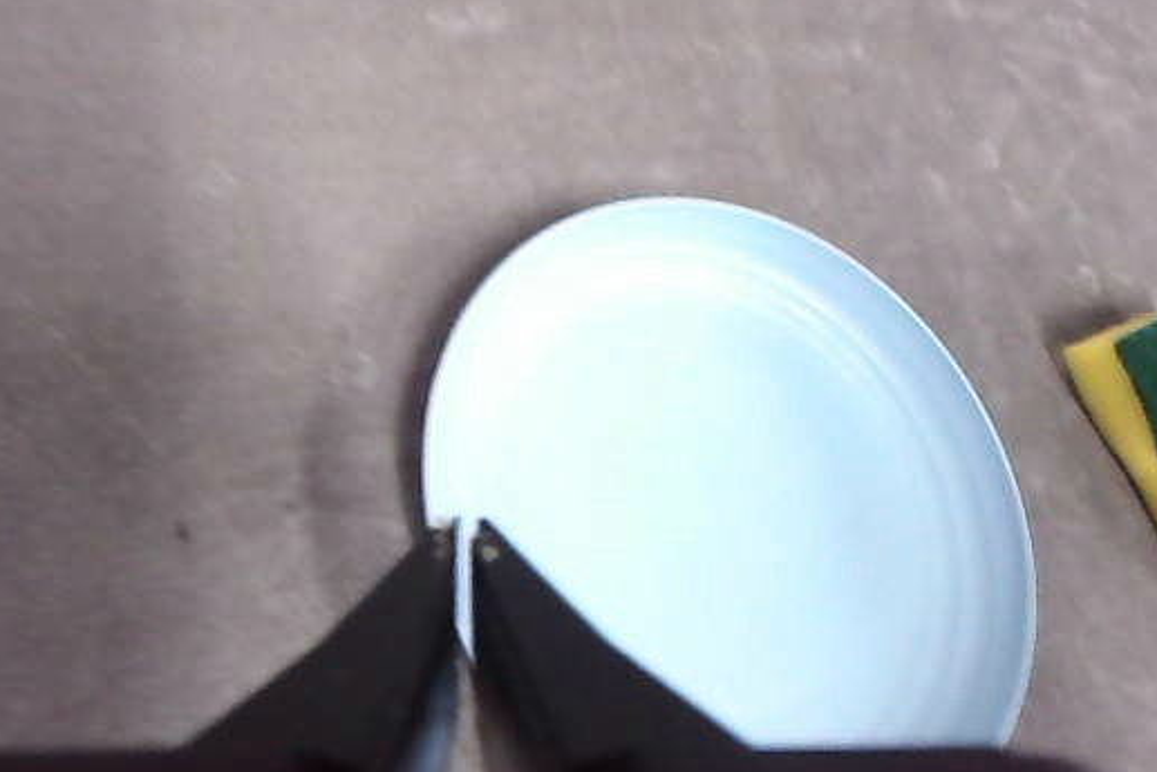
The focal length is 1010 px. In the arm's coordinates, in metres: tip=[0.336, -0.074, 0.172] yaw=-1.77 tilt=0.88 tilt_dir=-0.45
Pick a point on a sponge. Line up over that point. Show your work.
Sponge: pixel (1115, 368)
Where the gripper would land: (289, 750)
Error right in the image ≈ 0.300 m
Error up in the image ≈ 0.145 m
Image right, in the arm's axes = (cos(yaw), sin(yaw)) = (cos(-1.77), sin(-1.77)) = (-0.198, -0.980)
Image up, in the arm's axes = (-sin(yaw), cos(yaw)) = (0.980, -0.198)
Move = error right × image right + error up × image up = 0.300 × (-0.198, -0.980) + 0.145 × (0.980, -0.198) = (0.083, -0.323) m
New position = tip + move = (0.336, -0.074) + (0.083, -0.323) = (0.419, -0.397) m
Distance to move = √(0.083² + (-0.323)²) = 0.333 m
Lined up to begin with (within 0.02 m)? 0.333 ≥ 0.02, so no
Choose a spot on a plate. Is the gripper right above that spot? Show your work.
Plate: pixel (708, 424)
Where the gripper would land: (289, 750)
Error right in the image ≈ 0.126 m
Error up in the image ≈ 0.103 m
Image right, in the arm's axes = (cos(yaw), sin(yaw)) = (cos(-1.77), sin(-1.77)) = (-0.198, -0.980)
Image up, in the arm's axes = (-sin(yaw), cos(yaw)) = (0.980, -0.198)
Move = error right × image right + error up × image up = 0.126 × (-0.198, -0.980) + 0.103 × (0.980, -0.198) = (0.076, -0.144) m
New position = tip + move = (0.336, -0.074) + (0.076, -0.144) = (0.412, -0.218) m
Distance to move = √(0.076² + (-0.144)²) = 0.163 m
Lined up (within 0.02 m)? 0.163 ≥ 0.02, so no
